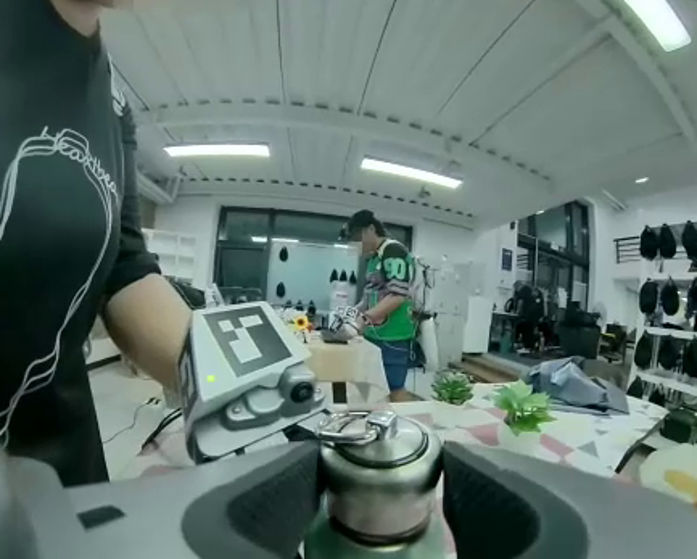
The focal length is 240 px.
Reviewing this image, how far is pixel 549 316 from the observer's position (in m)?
4.223

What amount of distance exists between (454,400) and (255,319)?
0.317m

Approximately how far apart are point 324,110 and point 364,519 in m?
2.835

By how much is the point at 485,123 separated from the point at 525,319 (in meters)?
3.977

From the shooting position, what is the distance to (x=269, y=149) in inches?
96.85

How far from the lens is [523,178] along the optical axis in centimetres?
256.0

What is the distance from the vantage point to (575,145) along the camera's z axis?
5.977 feet

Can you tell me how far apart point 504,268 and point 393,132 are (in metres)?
3.749

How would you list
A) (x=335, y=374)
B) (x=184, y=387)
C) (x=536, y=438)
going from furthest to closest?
1. (x=335, y=374)
2. (x=536, y=438)
3. (x=184, y=387)

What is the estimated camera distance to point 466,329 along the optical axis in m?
3.902

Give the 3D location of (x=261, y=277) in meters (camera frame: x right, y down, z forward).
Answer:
(-1.540, -0.054, 4.283)

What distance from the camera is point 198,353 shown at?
0.434 ft

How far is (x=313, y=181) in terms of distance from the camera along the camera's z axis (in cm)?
386.7

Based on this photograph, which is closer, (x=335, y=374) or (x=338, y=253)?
(x=335, y=374)

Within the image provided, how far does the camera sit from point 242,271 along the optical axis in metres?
4.241

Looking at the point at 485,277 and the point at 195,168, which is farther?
the point at 485,277

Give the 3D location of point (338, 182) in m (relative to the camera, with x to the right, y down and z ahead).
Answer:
(-0.169, -1.540, 3.858)

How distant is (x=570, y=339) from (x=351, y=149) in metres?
3.308

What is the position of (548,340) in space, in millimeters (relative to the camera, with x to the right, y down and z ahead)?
(4377, 1194, 4156)

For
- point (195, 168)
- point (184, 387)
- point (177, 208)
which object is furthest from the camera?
point (177, 208)

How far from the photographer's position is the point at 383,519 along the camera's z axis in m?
0.064

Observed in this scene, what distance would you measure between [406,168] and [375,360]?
2.182 m

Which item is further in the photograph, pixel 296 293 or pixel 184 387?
pixel 296 293
